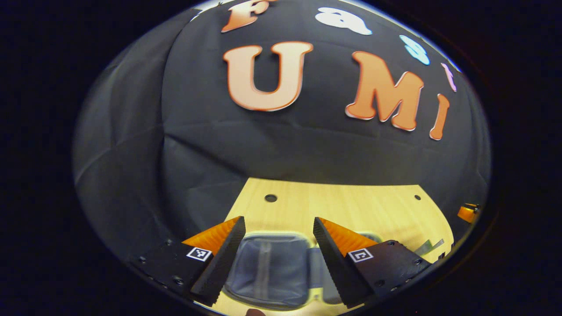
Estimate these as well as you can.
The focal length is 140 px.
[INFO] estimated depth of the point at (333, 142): 0.526 m
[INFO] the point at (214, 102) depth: 0.450 m
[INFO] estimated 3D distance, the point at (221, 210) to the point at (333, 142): 0.707 m
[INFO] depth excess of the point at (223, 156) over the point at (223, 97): 0.161 m
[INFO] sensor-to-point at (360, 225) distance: 0.418 m
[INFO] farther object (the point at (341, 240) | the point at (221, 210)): the point at (221, 210)
